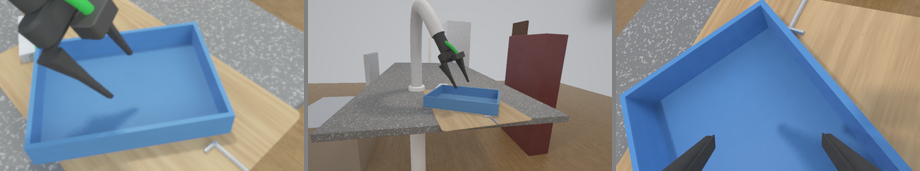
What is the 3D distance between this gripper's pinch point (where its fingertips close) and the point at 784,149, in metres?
0.087

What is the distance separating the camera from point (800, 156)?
17.7 centimetres

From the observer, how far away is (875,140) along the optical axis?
0.128 meters

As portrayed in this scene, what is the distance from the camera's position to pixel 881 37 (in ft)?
0.655

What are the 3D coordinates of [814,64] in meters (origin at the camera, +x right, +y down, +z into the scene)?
(0.047, -0.021, 0.159)

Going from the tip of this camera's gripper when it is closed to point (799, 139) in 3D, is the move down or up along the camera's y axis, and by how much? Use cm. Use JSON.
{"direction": "down", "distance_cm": 2.5}

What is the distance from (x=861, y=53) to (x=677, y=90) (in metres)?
0.262

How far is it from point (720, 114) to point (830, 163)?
0.471ft

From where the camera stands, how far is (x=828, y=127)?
179 mm

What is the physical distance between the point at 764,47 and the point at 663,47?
0.631 ft

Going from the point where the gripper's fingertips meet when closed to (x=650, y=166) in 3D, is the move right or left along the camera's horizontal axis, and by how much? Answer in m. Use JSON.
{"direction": "left", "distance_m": 0.134}

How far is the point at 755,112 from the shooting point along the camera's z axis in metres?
0.204

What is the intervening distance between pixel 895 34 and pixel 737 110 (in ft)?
0.721

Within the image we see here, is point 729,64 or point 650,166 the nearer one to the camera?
point 650,166

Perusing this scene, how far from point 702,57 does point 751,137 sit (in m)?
0.126

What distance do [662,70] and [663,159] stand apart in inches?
4.42

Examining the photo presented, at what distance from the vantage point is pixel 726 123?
20.9cm

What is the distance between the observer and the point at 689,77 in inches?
9.37

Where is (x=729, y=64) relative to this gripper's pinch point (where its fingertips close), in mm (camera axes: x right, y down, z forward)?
(-57, -67, 131)

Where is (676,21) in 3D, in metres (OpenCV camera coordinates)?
(-0.172, -0.122, 0.303)

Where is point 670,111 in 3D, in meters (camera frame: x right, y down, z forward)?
(-0.142, 0.038, 0.235)

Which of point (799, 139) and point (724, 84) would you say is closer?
point (799, 139)

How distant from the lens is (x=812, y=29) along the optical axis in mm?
227

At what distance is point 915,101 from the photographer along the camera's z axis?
0.170m
